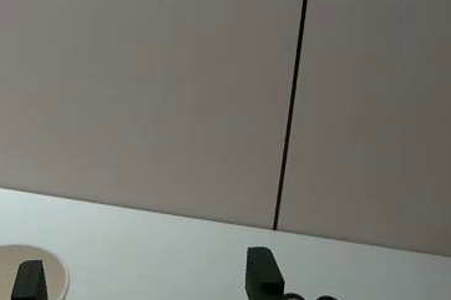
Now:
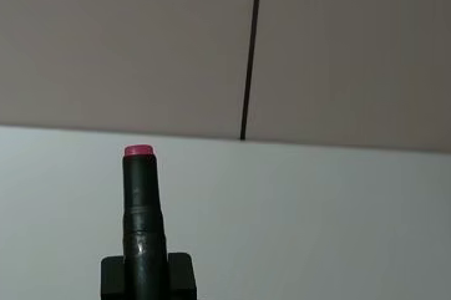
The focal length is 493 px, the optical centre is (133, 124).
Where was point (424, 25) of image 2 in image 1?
[419, 159]
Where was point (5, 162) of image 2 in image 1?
[91, 233]
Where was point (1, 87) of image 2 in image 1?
[93, 176]
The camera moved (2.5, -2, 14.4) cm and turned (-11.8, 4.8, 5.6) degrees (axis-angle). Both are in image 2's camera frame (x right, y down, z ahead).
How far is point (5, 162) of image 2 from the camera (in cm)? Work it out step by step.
Match in image 1: (91, 233)
Lens distortion: small
Corrected for the turn = (91, 233) rotated by (11.8, -4.8, -5.6) degrees = (56, 136)
Shift in x = 56 − 5 = 51 px
Pixels from centre = 56 − 133 = -77 px
Depth = (focal length × move right − pixels from centre × move ahead) ÷ shift = (493 × 2.5 − (-77) × 14.4) ÷ 51 = (1232.5 − (-1108.8)) ÷ 51 = 2341.3 ÷ 51 = 45.9 cm
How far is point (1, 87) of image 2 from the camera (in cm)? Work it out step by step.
Match in image 1: (93, 176)
Lens distortion: small
Corrected for the turn = (93, 176) rotated by (11.8, -4.8, -5.6) degrees = (51, 80)
Shift in x = 51 − 1 = 50 px
Pixels from centre = 51 − 133 = -82 px
Depth = (focal length × move right − pixels from centre × move ahead) ÷ shift = (493 × 2.5 − (-82) × 14.4) ÷ 50 = (1232.5 − (-1180.8)) ÷ 50 = 2413.3 ÷ 50 = 48.3 cm
